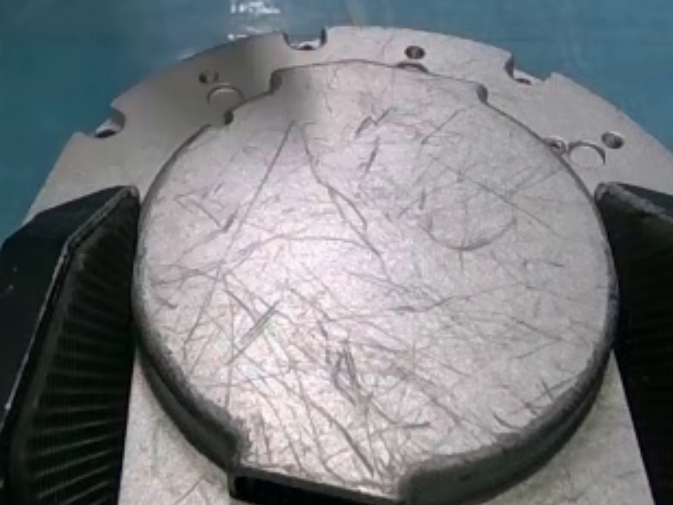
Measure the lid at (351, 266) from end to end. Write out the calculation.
True span ~ 4.9 cm
Endpoints: (232, 116), (519, 477)
Apparent span = sqrt((519 - 232)**2 + (477 - 116)**2) = 461 px
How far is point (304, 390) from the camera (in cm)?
8.0
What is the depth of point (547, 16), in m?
0.212
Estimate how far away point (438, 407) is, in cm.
7.9
